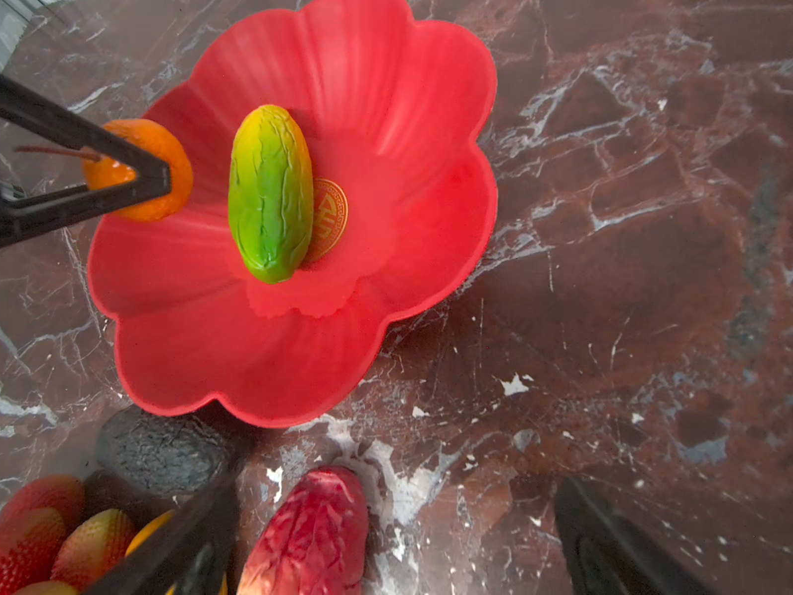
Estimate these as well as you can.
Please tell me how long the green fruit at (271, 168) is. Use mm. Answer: 111
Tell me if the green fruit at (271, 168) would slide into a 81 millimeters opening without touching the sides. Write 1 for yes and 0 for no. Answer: 1
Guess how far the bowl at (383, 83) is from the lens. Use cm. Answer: 21.7
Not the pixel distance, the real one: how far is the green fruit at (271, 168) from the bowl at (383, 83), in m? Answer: 0.091
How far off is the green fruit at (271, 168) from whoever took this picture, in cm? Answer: 19.2
